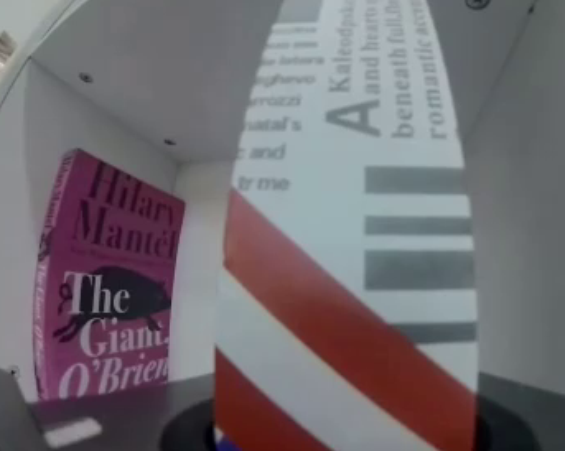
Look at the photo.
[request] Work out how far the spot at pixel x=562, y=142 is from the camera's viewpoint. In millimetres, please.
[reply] Somewhere near 66 mm.
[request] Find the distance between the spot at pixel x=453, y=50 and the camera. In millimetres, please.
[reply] Its depth is about 118 mm.
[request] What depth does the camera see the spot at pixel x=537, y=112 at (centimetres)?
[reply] 8 cm from the camera.
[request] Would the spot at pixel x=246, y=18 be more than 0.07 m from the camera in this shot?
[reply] yes
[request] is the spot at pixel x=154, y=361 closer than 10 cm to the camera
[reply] no
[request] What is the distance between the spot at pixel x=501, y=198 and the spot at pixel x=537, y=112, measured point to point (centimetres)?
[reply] It's about 7 cm.
